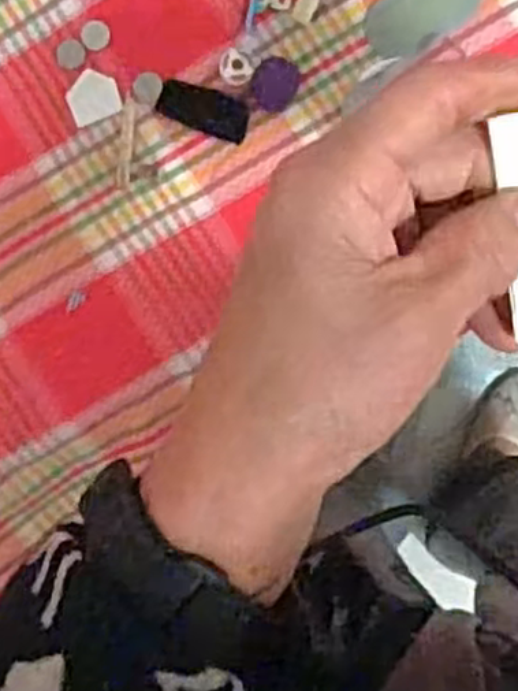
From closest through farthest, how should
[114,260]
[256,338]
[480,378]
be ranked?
[256,338] < [114,260] < [480,378]

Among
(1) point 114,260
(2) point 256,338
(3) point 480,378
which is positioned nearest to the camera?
(2) point 256,338

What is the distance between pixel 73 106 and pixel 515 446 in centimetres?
76.7

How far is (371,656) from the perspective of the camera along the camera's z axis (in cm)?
34.2

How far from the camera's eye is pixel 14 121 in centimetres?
61.0

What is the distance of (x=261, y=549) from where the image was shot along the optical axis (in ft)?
0.897

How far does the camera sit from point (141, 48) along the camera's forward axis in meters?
0.593

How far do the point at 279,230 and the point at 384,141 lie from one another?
37 millimetres

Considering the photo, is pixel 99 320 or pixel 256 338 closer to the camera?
pixel 256 338

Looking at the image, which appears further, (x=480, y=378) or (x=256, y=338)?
(x=480, y=378)

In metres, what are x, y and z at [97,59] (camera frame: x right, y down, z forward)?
(-0.102, -0.181, 0.600)

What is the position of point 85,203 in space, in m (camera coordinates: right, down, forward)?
(-0.108, -0.089, 0.601)

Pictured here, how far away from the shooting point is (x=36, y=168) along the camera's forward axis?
600mm

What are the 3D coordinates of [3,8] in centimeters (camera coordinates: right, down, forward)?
(-16.4, -21.6, 60.3)

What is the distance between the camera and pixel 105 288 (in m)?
0.605

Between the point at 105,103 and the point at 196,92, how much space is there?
58 millimetres

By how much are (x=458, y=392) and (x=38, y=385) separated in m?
0.729

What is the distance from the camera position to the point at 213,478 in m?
0.262

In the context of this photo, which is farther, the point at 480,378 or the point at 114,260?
the point at 480,378

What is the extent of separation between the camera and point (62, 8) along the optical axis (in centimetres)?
60.0

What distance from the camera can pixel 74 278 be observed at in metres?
0.603

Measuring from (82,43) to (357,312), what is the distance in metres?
0.414

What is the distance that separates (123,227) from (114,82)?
9.1 centimetres
